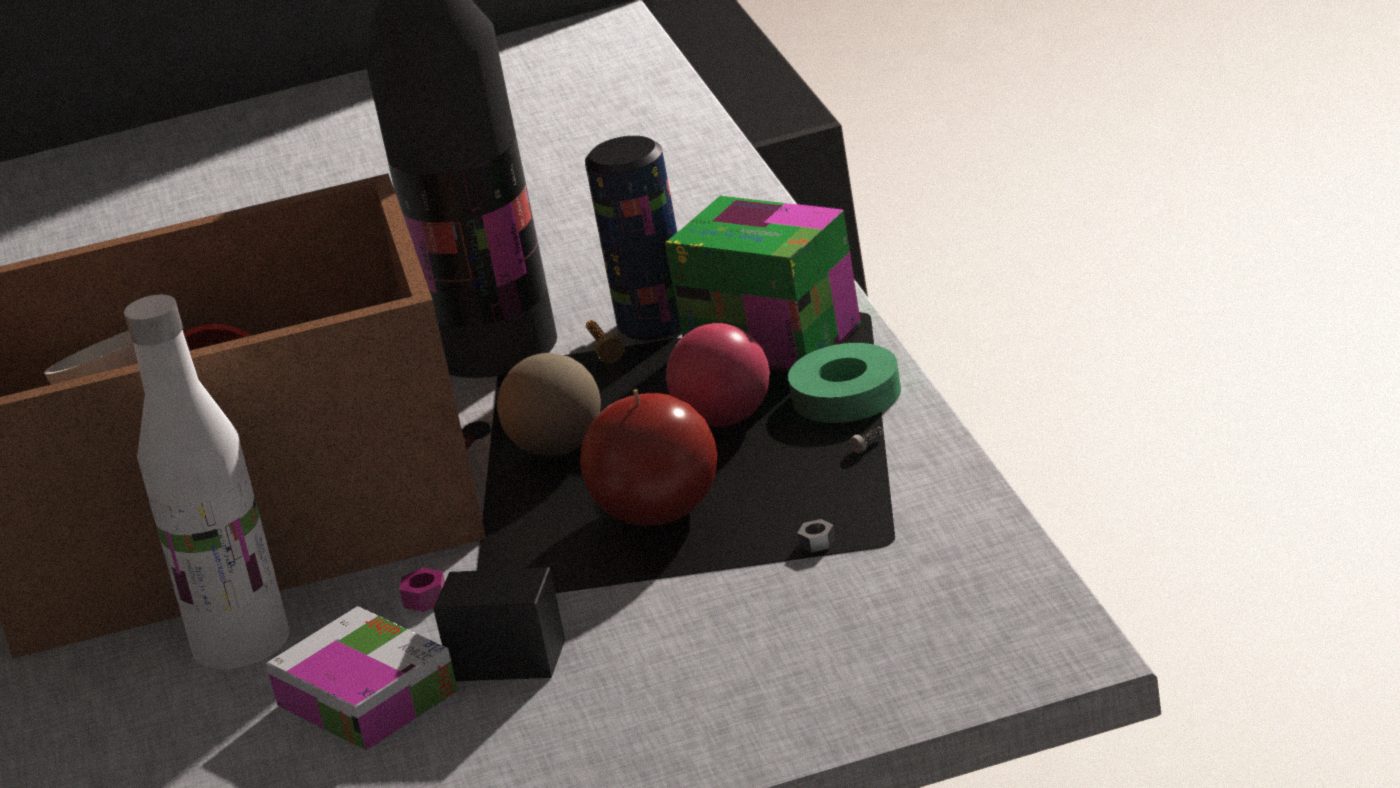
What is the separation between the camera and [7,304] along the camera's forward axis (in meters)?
2.123

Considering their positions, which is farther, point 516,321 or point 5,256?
point 5,256

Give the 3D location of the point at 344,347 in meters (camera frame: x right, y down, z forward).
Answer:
(-0.214, -0.028, 1.978)

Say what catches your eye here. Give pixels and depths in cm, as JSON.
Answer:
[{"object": "nut", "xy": [421, 589], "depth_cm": 199.2}]

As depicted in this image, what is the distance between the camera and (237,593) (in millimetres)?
1951

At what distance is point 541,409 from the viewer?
2.094 metres

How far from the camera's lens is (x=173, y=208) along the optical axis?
258.4cm

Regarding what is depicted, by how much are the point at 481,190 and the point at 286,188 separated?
43.8 centimetres

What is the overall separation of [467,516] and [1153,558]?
1.512m

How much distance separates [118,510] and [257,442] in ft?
0.308

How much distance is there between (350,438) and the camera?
6.582 feet

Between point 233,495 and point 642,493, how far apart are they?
0.248 metres

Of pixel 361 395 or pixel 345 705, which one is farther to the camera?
pixel 361 395

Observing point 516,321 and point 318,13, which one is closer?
point 516,321

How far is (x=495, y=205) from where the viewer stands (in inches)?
86.39

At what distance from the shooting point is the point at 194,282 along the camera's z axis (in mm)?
2145

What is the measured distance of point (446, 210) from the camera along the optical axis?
7.175ft

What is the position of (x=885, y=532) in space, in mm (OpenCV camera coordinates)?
(112, 84, 1987)
